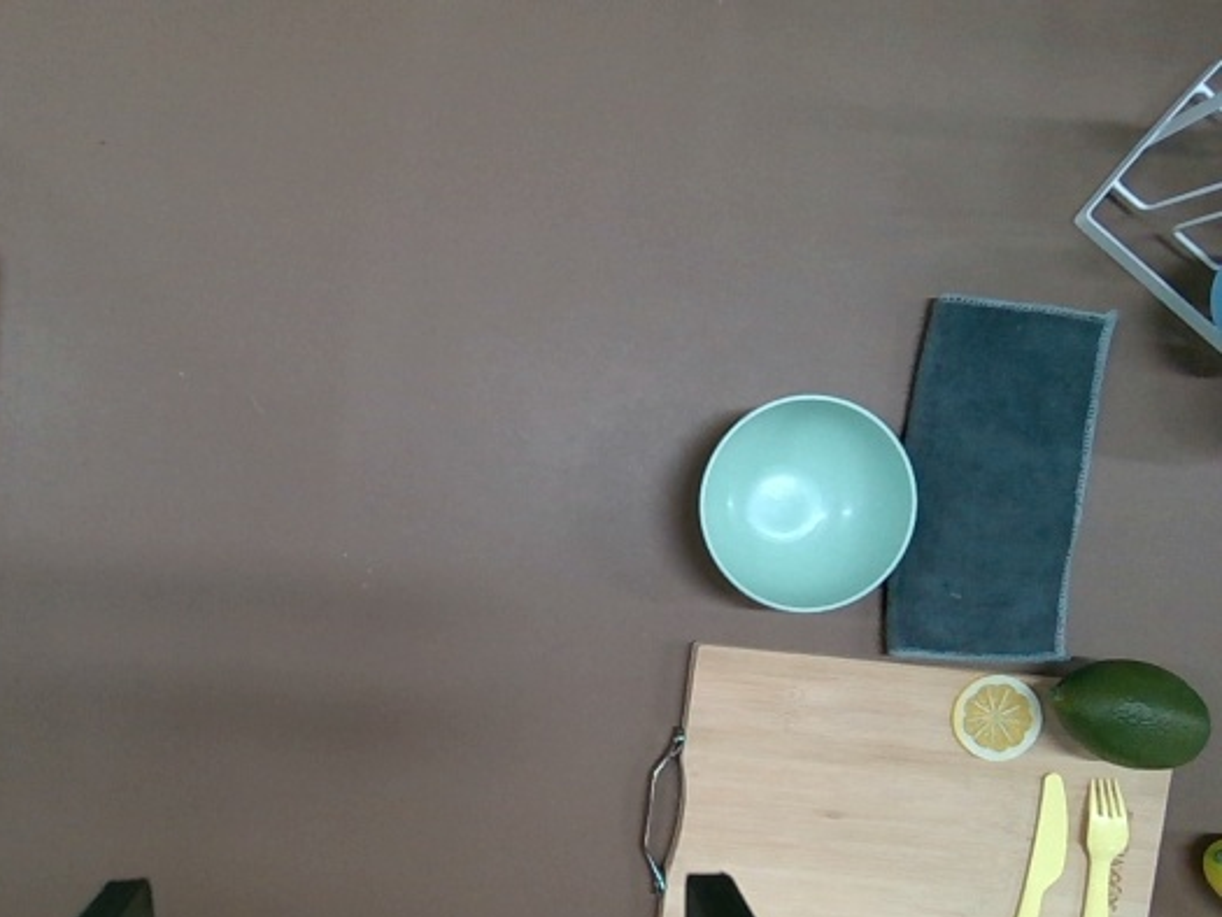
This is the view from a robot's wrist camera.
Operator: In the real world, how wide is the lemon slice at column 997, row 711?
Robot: approximately 5.8 cm
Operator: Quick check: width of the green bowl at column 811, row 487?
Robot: approximately 12.9 cm
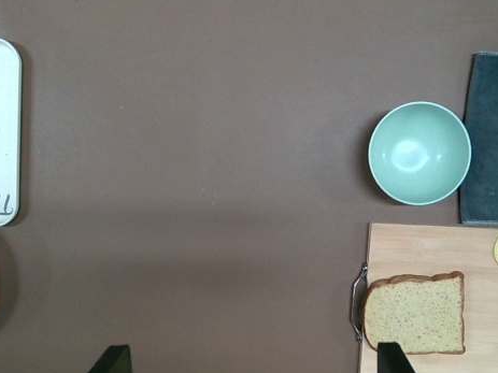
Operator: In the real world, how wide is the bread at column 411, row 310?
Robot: approximately 13.8 cm
